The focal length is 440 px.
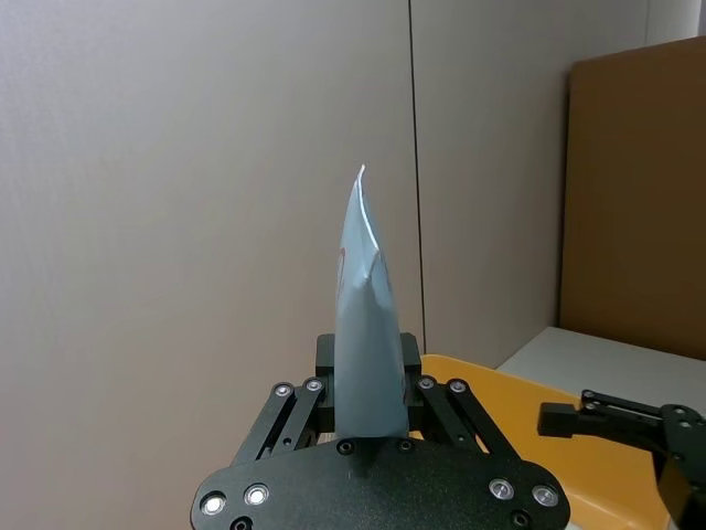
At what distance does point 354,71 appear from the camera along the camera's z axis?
44.3 cm

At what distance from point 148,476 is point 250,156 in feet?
0.915

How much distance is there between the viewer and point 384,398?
14.5cm

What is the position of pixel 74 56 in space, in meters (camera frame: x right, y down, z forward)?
(-0.179, -0.135, 0.276)

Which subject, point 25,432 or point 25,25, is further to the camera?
point 25,432

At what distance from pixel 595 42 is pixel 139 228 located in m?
0.950

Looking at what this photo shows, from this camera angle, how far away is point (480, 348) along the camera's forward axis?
0.721m

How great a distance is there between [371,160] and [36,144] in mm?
306

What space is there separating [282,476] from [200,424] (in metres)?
0.287

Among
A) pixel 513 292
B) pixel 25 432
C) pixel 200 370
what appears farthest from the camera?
pixel 513 292

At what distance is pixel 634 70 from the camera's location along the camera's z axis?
2.331ft

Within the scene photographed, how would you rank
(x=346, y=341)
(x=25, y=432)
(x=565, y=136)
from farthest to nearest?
(x=565, y=136)
(x=25, y=432)
(x=346, y=341)

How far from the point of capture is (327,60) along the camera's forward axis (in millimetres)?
416

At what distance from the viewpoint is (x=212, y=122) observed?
347 millimetres

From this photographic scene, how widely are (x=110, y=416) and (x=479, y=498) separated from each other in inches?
11.96

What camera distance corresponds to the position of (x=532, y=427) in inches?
20.02

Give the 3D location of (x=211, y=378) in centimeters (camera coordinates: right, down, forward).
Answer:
(-12.3, 9.7, 37.9)

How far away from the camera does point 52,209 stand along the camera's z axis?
28.0cm

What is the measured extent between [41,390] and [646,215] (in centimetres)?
88.0

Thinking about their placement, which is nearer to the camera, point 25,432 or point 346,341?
point 346,341

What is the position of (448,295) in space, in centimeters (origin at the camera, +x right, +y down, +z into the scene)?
(14.0, 4.1, 62.9)

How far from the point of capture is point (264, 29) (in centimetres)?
36.6

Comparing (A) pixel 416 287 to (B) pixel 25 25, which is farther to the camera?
(A) pixel 416 287
